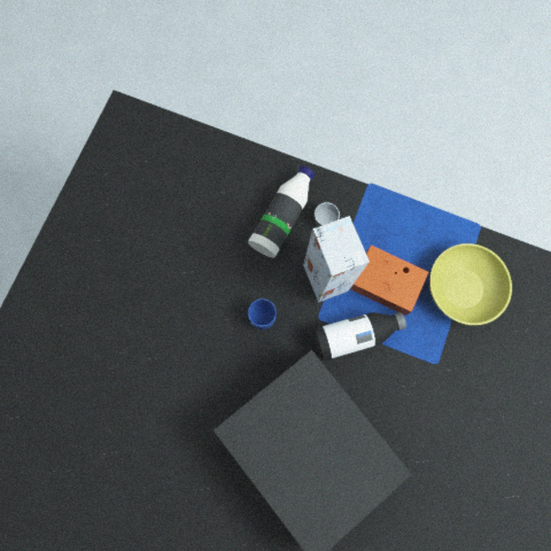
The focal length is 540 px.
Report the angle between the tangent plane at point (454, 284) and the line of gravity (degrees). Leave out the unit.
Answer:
90
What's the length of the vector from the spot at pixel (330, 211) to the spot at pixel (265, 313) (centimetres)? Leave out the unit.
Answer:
22.4
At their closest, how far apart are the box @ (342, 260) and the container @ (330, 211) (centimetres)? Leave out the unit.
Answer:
4.5
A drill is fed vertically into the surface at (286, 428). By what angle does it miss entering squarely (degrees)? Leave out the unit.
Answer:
0
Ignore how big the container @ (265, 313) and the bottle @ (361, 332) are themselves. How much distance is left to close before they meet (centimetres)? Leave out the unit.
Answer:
6.8
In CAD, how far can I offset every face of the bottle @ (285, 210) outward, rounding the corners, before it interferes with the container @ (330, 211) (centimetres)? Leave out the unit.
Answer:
2.1
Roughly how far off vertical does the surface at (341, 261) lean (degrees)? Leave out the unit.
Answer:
90
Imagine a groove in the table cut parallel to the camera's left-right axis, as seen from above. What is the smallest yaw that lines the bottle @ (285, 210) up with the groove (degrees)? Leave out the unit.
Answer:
61
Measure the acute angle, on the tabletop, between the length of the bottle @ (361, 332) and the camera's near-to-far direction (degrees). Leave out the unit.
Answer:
71
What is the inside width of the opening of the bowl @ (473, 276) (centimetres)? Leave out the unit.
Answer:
13.9
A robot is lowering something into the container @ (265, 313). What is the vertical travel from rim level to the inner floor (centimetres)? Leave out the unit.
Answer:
4.1
